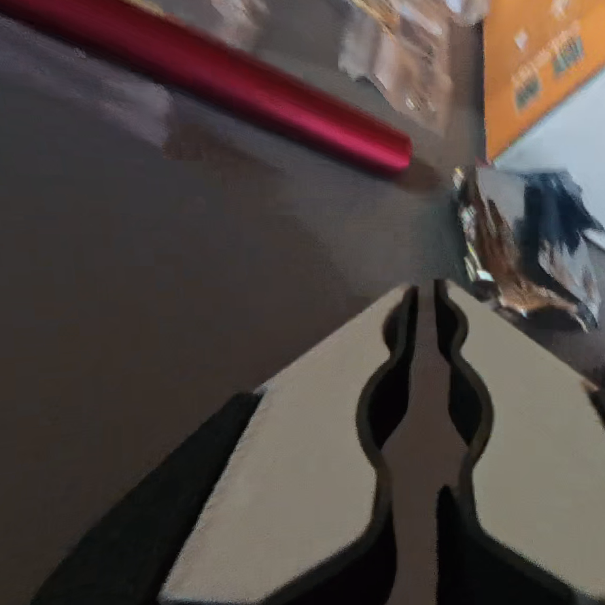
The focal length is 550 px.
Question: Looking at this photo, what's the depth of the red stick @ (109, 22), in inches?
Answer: Relative to the camera, the red stick @ (109, 22) sits at a depth of 7.1 in.

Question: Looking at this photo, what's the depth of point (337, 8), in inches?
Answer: Relative to the camera, point (337, 8) sits at a depth of 10.4 in.

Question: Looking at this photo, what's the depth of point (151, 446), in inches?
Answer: Relative to the camera, point (151, 446) sits at a depth of 5.8 in.

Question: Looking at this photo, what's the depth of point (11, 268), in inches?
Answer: Relative to the camera, point (11, 268) sits at a depth of 6.0 in.

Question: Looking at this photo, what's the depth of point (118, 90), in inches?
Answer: Relative to the camera, point (118, 90) sits at a depth of 7.4 in.

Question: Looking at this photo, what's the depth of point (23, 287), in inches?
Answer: Relative to the camera, point (23, 287) sits at a depth of 6.0 in.

